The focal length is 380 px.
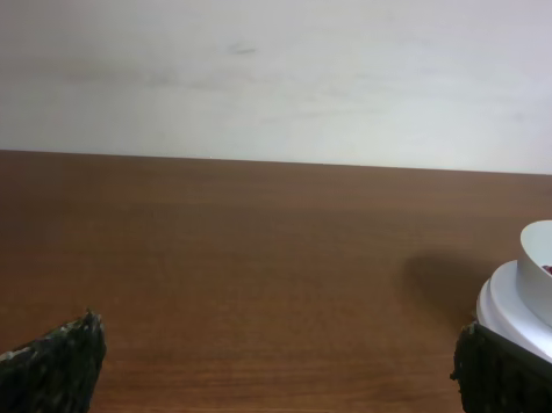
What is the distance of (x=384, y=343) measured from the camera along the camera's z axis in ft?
1.01

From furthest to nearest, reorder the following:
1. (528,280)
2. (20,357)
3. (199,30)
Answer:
(199,30)
(528,280)
(20,357)

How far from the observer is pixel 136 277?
36.5 centimetres

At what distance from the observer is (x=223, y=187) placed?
537mm

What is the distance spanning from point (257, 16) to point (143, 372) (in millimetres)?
466

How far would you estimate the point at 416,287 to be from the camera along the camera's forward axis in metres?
0.37

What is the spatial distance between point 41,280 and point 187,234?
0.15 m

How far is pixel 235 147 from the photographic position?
0.62 meters

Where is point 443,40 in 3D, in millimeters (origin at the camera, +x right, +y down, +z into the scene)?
(244, -243, 540)

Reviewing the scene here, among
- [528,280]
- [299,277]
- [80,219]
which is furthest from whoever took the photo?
[80,219]

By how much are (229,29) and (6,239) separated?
15.10 inches

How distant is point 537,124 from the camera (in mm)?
601

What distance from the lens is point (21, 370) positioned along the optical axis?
68mm

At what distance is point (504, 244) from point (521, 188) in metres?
0.20

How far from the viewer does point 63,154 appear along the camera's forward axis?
60.6 centimetres

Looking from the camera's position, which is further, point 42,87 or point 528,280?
point 42,87

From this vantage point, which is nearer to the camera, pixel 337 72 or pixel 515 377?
pixel 515 377

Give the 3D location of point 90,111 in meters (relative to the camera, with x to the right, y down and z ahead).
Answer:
(-0.285, -0.146, 0.586)

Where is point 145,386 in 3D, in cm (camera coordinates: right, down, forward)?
(-9.2, 12.7, 26.6)

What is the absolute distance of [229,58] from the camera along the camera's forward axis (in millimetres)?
553

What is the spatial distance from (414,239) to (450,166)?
0.841 ft

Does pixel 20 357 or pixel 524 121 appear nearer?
pixel 20 357

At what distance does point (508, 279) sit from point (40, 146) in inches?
26.29
